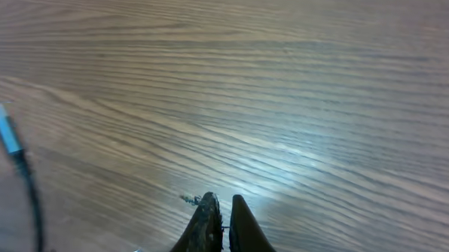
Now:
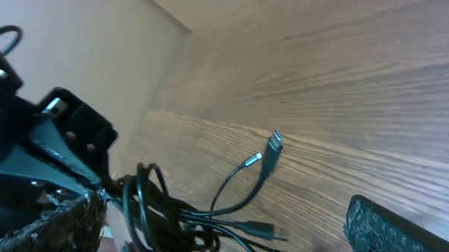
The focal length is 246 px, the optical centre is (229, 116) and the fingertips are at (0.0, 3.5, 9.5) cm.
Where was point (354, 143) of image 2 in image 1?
[191, 118]
